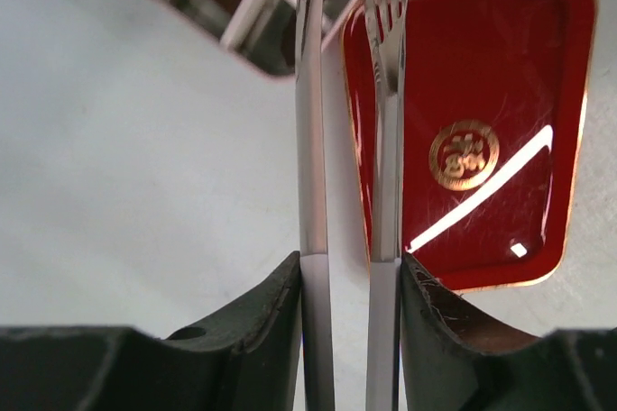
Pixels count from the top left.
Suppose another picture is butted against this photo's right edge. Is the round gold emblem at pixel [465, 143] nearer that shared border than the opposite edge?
Yes
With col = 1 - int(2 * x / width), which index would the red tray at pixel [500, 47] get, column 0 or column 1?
Column 0
